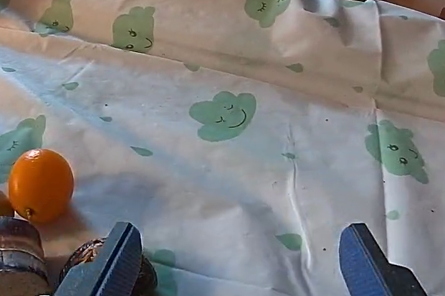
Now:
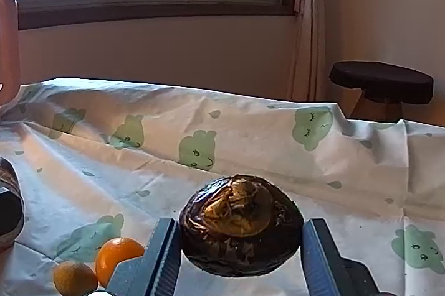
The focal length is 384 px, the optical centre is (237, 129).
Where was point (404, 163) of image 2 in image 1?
[376, 48]
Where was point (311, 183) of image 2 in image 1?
[267, 65]
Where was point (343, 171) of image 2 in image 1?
[304, 52]
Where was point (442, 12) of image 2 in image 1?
out of view
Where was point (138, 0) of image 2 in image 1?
out of view
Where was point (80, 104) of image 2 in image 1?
out of view
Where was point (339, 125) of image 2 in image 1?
out of view
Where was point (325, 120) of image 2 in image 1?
out of view
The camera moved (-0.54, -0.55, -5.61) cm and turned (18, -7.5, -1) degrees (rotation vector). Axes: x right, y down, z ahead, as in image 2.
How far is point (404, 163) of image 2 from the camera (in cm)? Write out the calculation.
Same point in image 1: (376, 48)
Lens distortion: too large to triangulate
Estimated depth ≈ 34.7 cm
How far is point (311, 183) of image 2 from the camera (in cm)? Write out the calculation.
Same point in image 1: (267, 65)
Lens distortion: small
Corrected for the turn = (267, 65) rotated by (-18, 7.5, 1) degrees = (319, 188)
Disparity in x = 319 - 311 = 8 px, too small to triangulate
Estimated depth ≈ 36.3 cm
